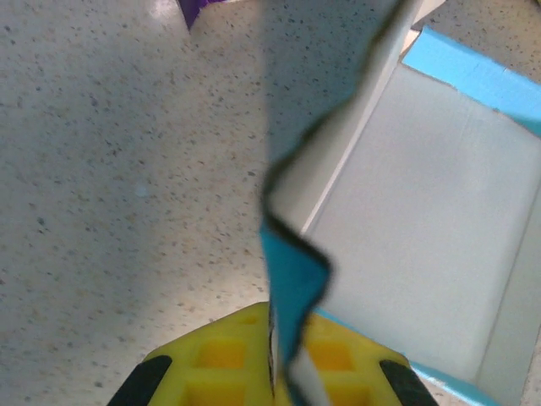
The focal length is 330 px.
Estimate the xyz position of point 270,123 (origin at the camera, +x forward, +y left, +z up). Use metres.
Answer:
(0.229, 0.000, 0.055)

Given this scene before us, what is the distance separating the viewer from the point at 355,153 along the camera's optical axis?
22.1 cm

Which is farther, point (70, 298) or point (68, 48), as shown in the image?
point (68, 48)

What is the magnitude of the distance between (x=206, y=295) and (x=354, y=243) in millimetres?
98

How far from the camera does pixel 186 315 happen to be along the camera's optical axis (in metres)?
0.201

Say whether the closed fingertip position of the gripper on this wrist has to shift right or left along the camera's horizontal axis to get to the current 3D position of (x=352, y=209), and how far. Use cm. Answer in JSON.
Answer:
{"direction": "right", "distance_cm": 5.2}

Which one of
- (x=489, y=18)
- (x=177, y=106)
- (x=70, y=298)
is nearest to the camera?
(x=70, y=298)

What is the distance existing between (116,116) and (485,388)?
0.292 m

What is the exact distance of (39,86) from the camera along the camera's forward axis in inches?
8.77

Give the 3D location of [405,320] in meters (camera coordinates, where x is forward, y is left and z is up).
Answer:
(0.202, -0.083, -0.073)

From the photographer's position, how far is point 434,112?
0.235 metres

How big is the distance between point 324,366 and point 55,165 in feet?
0.711

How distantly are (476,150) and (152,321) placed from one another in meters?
0.247

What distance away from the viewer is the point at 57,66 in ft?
0.743

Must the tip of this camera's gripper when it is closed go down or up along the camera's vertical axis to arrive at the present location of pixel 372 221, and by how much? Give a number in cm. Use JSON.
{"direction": "up", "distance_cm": 2.2}

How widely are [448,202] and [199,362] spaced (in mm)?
208

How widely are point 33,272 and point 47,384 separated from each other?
6.5 cm

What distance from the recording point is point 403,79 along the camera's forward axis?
23.7cm

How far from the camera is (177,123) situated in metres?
0.225

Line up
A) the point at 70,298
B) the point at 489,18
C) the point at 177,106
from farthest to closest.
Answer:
the point at 489,18, the point at 177,106, the point at 70,298

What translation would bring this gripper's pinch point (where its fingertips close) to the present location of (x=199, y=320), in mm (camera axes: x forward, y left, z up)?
(108, 45, -38)

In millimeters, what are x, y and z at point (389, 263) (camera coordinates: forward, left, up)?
(208, -75, -39)

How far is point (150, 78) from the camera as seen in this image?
9.04 inches

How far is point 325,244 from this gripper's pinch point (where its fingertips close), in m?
0.119

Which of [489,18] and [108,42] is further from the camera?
[489,18]

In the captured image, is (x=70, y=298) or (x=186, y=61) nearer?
(x=70, y=298)

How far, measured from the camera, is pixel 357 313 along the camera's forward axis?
200 mm
